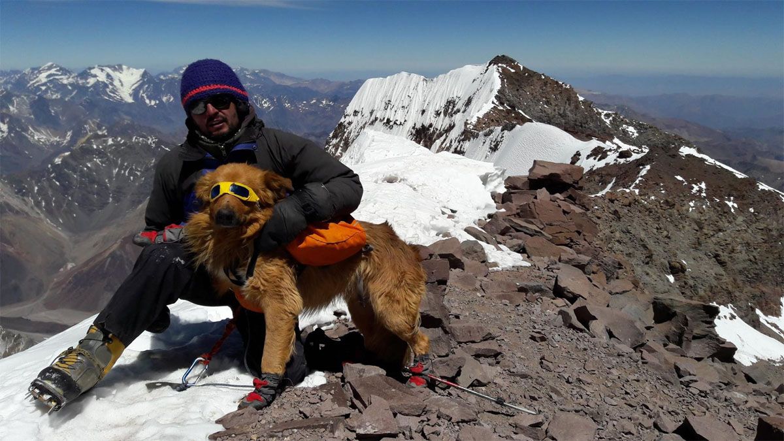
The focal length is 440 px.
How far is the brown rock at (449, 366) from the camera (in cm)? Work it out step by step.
Endpoints: (432, 368), (466, 360)
True span: about 32.9 cm
Span in pixels = sqrt((466 - 432)^2 + (368 - 360)^2) = 35 px
Depth = focal length * true span / span in pixels = 440 * 32.9 / 35 = 413.6 cm
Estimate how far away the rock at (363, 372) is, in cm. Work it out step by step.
Endpoints: (342, 372), (386, 372)
True span: about 38.2 cm
Span in pixels = 386 - 342 = 44 px
Depth = focal length * true span / span in pixels = 440 * 38.2 / 44 = 382.0 cm
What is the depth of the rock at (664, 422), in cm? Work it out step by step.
Endpoints: (655, 414), (675, 429)
True span: about 23.9 cm
Span in pixels = sqrt((675 - 655)^2 + (429 - 414)^2) = 25 px
Depth = focal length * true span / span in pixels = 440 * 23.9 / 25 = 420.6 cm
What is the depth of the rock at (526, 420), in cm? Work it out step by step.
Endpoints: (512, 420), (544, 421)
True span: about 27.0 cm
Span in pixels = sqrt((544 - 512)^2 + (421 - 420)^2) = 32 px
Depth = focal length * true span / span in pixels = 440 * 27.0 / 32 = 371.2 cm
